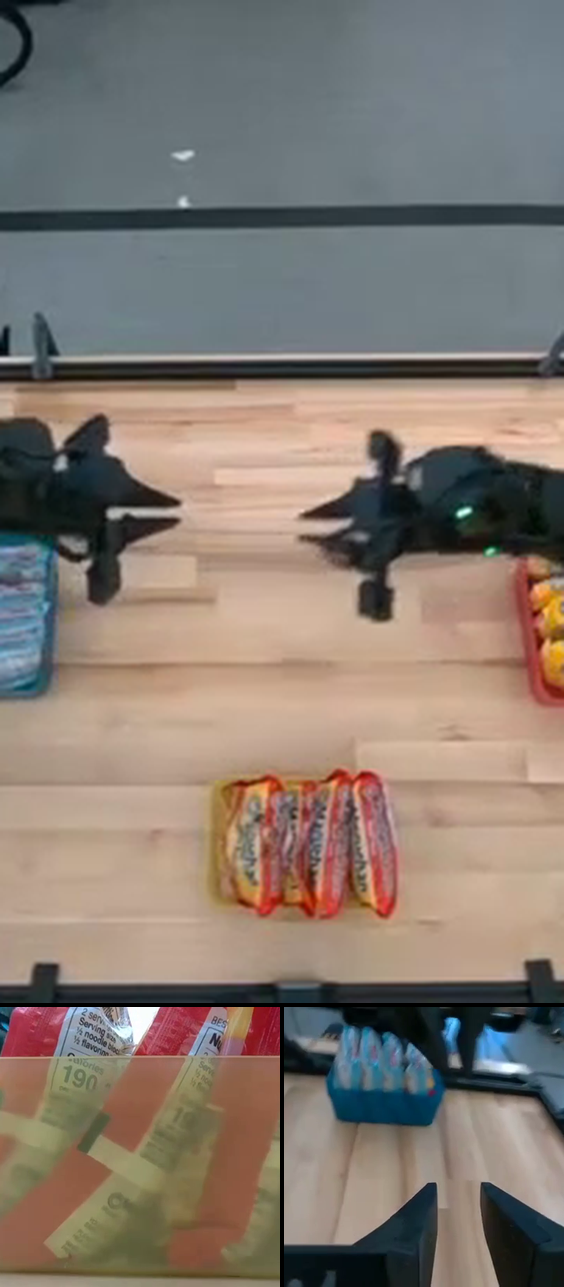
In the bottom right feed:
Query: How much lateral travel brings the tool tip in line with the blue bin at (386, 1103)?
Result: left by 9.3 centimetres
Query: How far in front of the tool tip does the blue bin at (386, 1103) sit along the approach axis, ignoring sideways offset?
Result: roughly 30.2 centimetres
